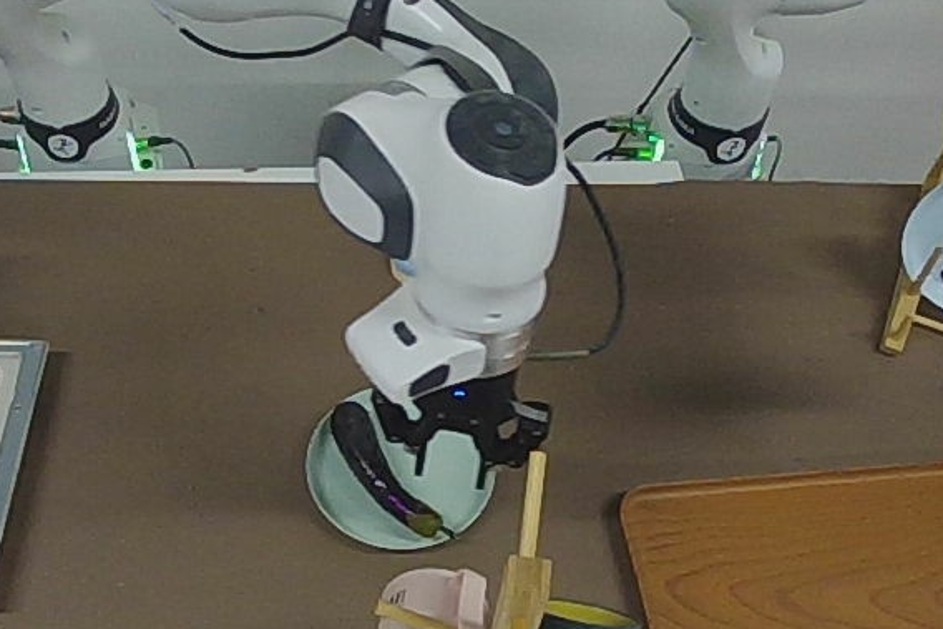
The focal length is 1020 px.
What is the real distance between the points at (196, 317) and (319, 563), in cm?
32.7
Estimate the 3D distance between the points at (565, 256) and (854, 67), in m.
1.066
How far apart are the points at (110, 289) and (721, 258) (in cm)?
69.7
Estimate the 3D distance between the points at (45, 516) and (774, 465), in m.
0.714
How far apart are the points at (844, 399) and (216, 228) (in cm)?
72.1
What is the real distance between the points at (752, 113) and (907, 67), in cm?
85.1
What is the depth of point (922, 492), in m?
1.001
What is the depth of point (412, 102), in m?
0.628
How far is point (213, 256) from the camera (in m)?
1.174
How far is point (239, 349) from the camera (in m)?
1.100
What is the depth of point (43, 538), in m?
0.963
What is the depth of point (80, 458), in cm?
101.6
